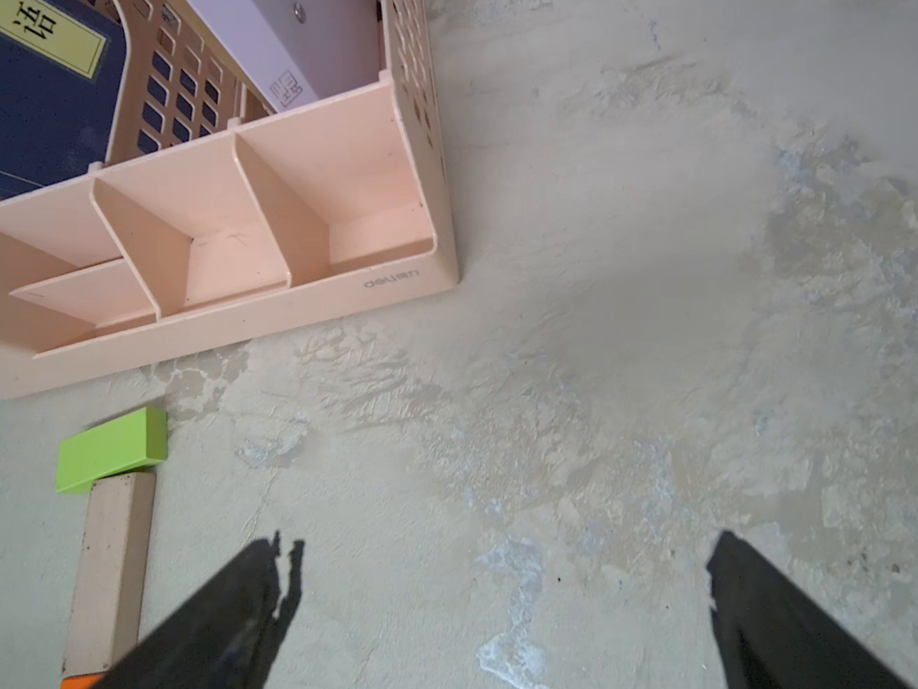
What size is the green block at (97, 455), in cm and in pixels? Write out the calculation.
Actual span ≈ 6.6 cm
Endpoints: (57, 472), (166, 429)
Apparent span = √((166 − 57)² + (472 − 429)²) = 117 px
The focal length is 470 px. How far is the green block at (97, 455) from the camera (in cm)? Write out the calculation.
Distance = focal length × actual span ÷ apparent span = 470 × 6.6 ÷ 117 = 26.5 cm
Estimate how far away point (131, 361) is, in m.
0.295
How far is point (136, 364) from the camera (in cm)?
29.9
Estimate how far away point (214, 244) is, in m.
0.290
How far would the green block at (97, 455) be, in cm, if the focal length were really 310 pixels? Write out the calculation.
Distance = focal length × actual span ÷ apparent span = 310 × 6.6 ÷ 117 = 17.5 cm
